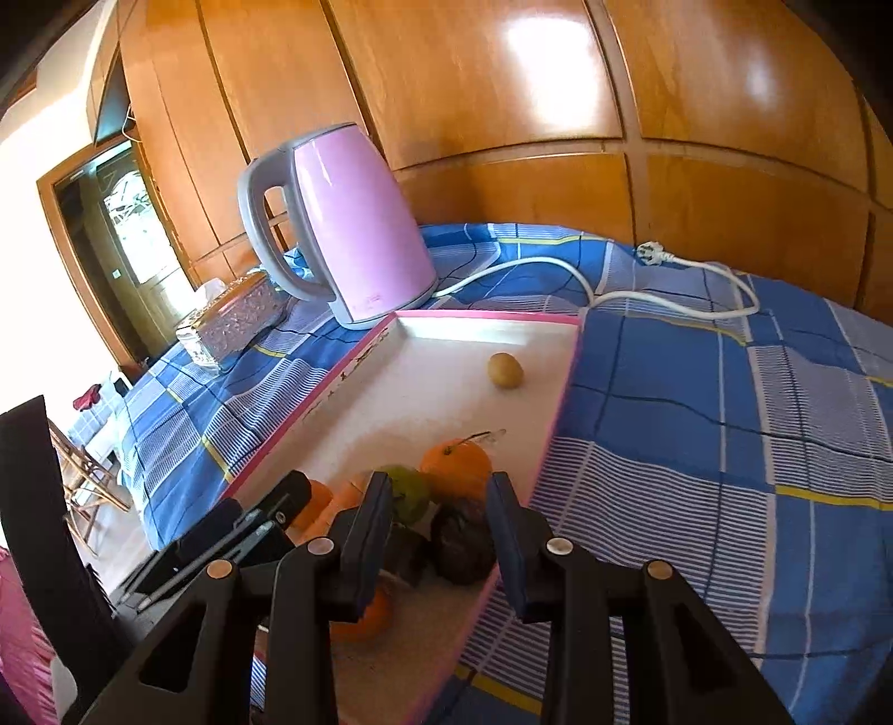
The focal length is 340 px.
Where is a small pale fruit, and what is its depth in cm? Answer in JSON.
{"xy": [507, 373], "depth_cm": 24.6}
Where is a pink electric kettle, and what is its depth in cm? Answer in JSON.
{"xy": [361, 245], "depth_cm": 34.0}
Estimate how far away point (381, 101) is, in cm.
39.0
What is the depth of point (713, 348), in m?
0.224
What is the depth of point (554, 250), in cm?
41.5
